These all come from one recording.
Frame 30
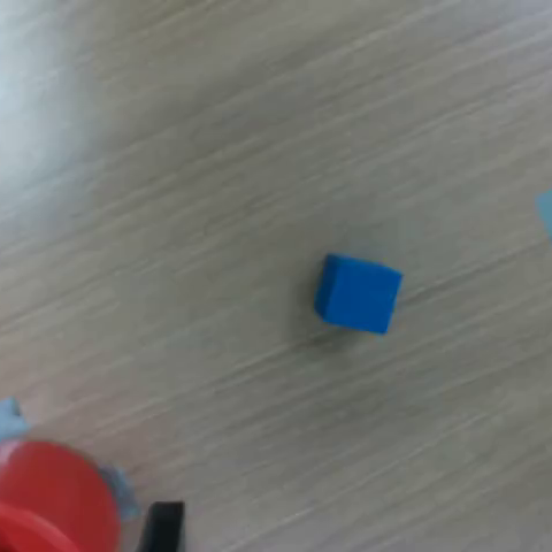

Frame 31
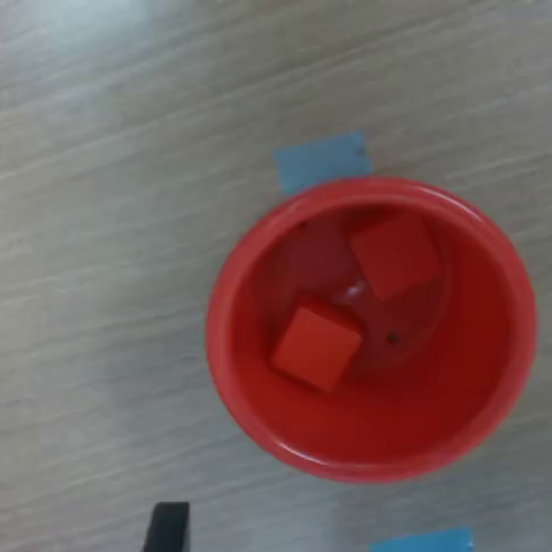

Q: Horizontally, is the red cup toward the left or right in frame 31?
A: Right.
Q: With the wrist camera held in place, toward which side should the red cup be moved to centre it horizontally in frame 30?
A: Right.
